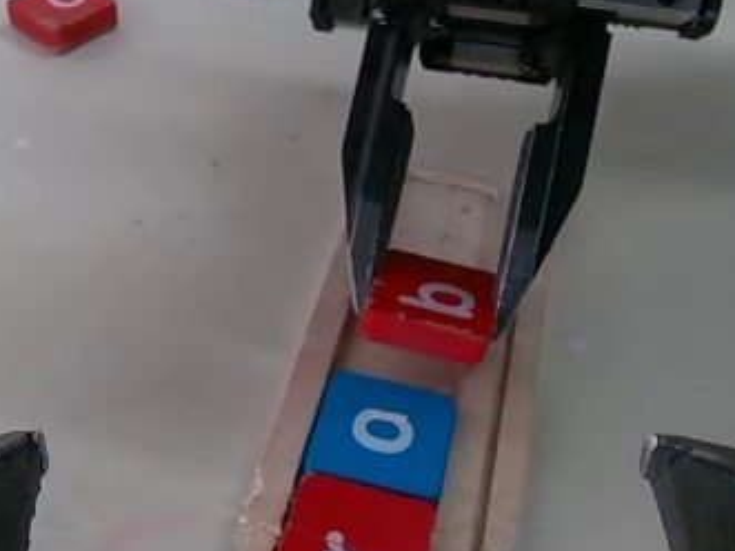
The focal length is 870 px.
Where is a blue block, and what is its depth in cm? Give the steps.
Location: (383, 432)
Endpoints: (318, 419), (448, 449)
Size in the image = √((448 − 318)² + (449 − 419)²) = 133 px
True size ≈ 3.0 cm
Distance = focal length × true size ÷ size in the image = 870 × 3.0 ÷ 133 = 19.6 cm
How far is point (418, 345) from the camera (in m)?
0.20
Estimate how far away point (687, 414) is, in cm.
21.5
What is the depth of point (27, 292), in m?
0.23
